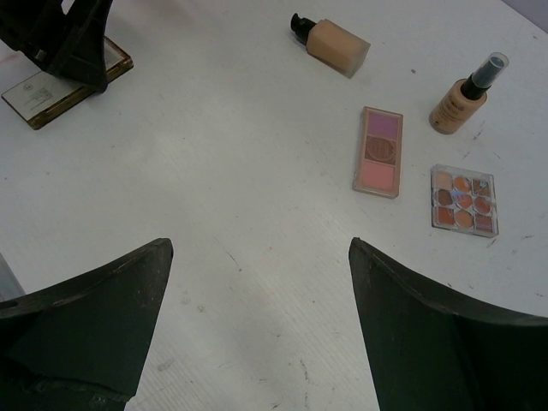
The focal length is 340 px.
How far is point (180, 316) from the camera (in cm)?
28.9
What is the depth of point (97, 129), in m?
0.351
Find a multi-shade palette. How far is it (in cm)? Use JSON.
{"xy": [463, 193], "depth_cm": 35.6}
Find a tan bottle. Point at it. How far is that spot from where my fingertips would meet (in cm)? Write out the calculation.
Where the fingertips would meet: pixel (260, 247), depth: about 14.9 cm
Tan bottle: pixel (330, 43), depth: about 38.9 cm
Forward = object depth - fingertip depth = 38.9 - 14.9 = 24.0 cm
Right of the fingertips: about 7.1 cm
Down from the fingertips: about -21.2 cm
Straight-line distance = sqrt(forward^2 + right^2 + down^2) = sqrt(24.0^2 + 7.1^2 + (-21.2)^2) = 32.8 cm
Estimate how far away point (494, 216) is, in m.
0.348
